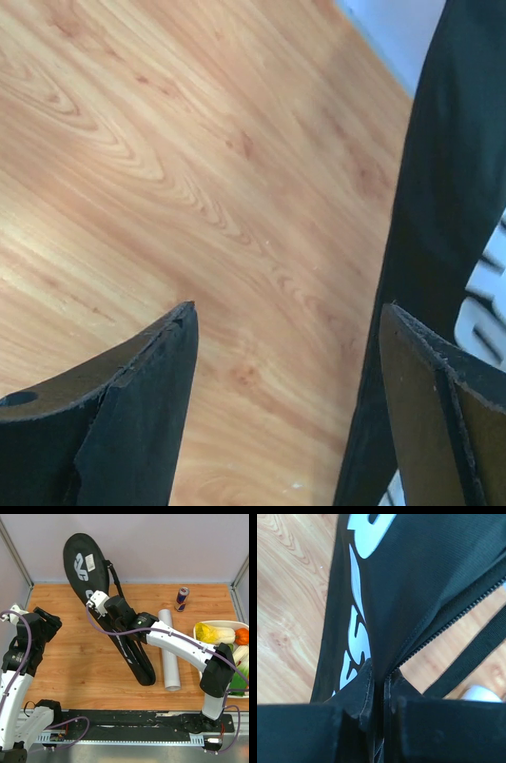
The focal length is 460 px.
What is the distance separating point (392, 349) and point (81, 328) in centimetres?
29.6

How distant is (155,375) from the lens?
102 millimetres

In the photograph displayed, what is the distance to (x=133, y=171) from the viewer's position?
400 millimetres

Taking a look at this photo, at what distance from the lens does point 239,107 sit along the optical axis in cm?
46.2

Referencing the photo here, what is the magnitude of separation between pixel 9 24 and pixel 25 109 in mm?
67

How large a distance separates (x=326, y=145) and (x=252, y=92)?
104mm

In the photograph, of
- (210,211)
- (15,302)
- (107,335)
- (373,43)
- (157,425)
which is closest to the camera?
(157,425)

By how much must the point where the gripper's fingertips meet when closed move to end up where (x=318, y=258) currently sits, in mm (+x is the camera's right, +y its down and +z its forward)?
(59, -14, 343)

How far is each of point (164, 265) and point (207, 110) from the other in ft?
0.511

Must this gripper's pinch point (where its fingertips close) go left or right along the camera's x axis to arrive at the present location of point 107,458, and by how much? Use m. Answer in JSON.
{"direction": "left", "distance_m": 0.036}

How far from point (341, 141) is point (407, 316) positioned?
1.419 feet

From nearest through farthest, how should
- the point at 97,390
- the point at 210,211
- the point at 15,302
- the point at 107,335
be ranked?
1. the point at 97,390
2. the point at 15,302
3. the point at 107,335
4. the point at 210,211

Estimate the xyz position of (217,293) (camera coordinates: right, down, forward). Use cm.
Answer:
(-3.3, 3.8, 42.6)

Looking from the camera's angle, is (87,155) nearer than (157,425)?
No

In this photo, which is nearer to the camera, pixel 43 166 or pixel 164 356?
pixel 164 356

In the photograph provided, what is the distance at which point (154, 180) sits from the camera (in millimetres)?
408

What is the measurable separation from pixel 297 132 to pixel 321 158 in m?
0.040

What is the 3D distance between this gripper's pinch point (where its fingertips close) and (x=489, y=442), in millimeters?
88

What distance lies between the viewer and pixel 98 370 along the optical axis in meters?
0.092

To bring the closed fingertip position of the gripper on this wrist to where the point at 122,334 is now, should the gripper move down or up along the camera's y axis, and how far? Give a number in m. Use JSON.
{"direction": "down", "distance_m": 0.047}

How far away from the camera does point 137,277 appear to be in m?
0.392

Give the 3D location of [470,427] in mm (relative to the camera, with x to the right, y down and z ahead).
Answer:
(36, 29, 71)

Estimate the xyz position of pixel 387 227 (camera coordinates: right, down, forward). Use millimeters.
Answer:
(167, -32, 552)

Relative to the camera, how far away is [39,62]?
14.66 inches

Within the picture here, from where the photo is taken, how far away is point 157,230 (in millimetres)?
405

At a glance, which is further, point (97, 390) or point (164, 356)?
point (164, 356)

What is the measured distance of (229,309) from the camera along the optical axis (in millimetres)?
431
